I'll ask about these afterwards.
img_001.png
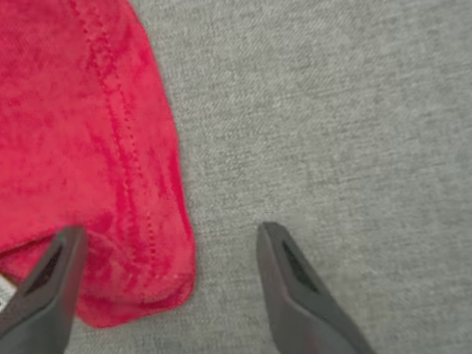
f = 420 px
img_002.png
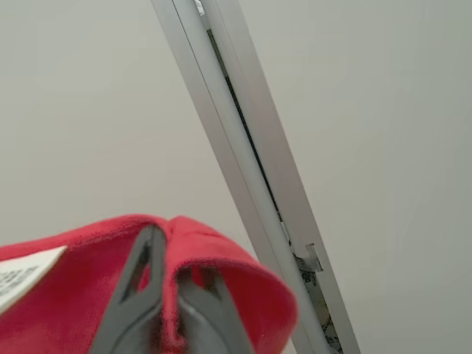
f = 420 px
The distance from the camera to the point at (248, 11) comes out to 40.0 centimeters.
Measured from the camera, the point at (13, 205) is 49.0 centimeters away.
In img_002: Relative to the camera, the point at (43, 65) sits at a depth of 43.3 centimeters.
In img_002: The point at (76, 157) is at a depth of 45.9 centimeters.
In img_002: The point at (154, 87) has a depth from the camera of 42.4 centimeters.
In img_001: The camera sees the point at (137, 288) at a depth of 10.4 centimeters.
